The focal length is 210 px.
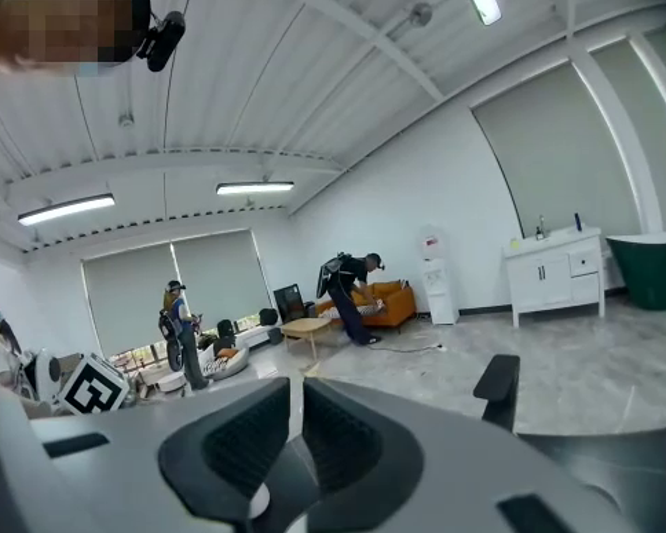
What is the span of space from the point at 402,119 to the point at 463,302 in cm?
258.3

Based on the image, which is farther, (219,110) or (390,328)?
(390,328)

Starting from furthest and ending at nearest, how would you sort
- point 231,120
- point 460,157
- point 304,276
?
point 304,276 > point 460,157 > point 231,120

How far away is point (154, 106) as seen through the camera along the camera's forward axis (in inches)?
43.42

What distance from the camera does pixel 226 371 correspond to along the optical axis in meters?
2.603

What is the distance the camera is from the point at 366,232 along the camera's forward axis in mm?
3567

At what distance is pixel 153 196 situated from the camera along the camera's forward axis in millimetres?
2245

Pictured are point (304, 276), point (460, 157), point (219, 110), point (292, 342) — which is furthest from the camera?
point (304, 276)

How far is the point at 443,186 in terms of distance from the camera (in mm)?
2585

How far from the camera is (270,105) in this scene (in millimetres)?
1750

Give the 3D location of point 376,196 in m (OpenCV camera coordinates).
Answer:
(0.710, -1.126, 3.298)

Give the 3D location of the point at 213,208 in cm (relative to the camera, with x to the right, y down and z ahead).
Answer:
(-224.7, -114.9, 350.4)

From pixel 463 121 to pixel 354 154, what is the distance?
1650 mm

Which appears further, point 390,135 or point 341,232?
point 341,232

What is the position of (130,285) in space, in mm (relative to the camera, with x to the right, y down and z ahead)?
(-3601, 309, 2645)

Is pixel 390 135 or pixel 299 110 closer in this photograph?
pixel 299 110

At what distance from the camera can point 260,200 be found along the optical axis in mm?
3984

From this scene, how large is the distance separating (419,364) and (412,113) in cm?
299.6

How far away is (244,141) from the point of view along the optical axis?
6.958ft

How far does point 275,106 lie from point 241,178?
1430 mm

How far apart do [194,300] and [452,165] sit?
15.528 ft

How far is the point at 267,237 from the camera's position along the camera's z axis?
4505 mm

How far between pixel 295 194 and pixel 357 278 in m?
2.654
